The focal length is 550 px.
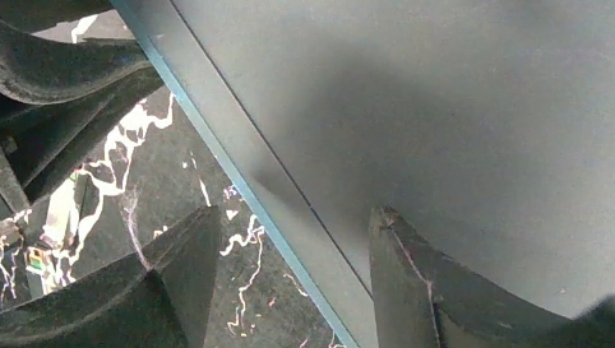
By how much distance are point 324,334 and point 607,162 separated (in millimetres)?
151

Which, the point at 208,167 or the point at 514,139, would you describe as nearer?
the point at 514,139

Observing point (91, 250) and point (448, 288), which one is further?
point (91, 250)

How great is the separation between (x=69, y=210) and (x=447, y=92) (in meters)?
0.229

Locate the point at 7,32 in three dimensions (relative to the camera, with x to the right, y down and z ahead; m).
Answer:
(-0.065, -0.031, 0.119)

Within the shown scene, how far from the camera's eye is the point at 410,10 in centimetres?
12.8

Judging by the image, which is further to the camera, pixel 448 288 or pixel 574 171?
pixel 574 171

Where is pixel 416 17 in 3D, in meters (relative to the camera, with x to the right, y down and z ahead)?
(0.026, -0.037, 0.128)

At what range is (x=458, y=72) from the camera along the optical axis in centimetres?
12.8

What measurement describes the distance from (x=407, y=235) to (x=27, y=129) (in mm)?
118

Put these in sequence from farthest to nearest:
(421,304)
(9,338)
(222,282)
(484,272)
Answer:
(222,282) → (484,272) → (421,304) → (9,338)

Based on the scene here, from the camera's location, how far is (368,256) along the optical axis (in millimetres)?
160

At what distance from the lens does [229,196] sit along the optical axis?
0.778 feet

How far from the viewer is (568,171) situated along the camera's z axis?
0.408 feet

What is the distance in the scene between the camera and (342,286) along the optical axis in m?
0.168

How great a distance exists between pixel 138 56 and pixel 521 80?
0.375 ft

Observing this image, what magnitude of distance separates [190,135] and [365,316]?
0.111 m

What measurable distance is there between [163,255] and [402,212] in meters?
0.068

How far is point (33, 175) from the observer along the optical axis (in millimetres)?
169

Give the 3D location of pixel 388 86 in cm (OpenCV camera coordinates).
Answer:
(2.0, -2.2, 13.8)

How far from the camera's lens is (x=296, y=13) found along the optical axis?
0.143 meters

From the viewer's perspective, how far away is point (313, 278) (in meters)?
0.172

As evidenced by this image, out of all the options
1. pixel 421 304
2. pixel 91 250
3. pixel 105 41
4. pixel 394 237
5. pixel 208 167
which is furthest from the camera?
pixel 91 250
